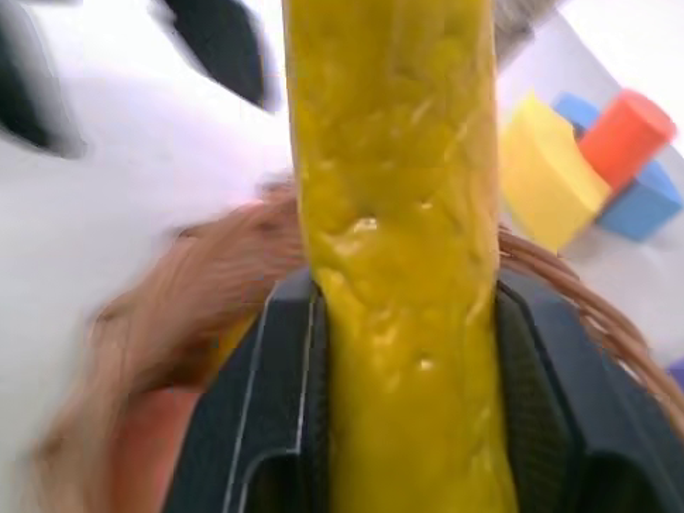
- From the camera, how far is point (315,491)? Tell me briefly.
- Approximately 0.061m.
- Point (457,10) and point (625,181): which is further from the camera? Answer in a sentence.
- I'd go with point (625,181).
- Camera-to-point (454,193) range? Answer in a sentence.
- I'd say 0.076m.
- Estimate how far from the lens point (399,265) is. Tell me briefly.
- Around 0.075m.
- the depth at point (374,426)? Answer in a sentence.
- Its depth is about 0.074m.
